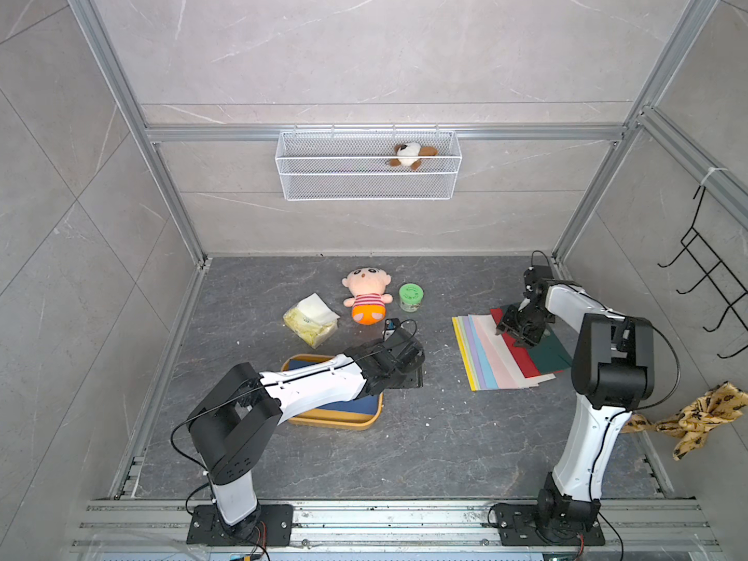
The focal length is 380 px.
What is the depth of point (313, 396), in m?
0.534
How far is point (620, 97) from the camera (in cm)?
88.7
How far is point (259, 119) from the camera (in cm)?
92.4
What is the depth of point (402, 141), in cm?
93.2
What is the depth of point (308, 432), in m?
0.870
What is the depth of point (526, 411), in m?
0.905
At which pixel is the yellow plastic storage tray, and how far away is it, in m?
(349, 414), 0.865 m
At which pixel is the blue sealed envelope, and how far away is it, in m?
(368, 404), 0.872 m
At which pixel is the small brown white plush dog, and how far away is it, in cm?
(403, 149), 89.3 cm
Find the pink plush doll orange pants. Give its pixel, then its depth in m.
(368, 284), 1.050 m
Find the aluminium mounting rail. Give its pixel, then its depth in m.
(678, 524), 0.761 m
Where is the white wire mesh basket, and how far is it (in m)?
(395, 164), 0.902 m
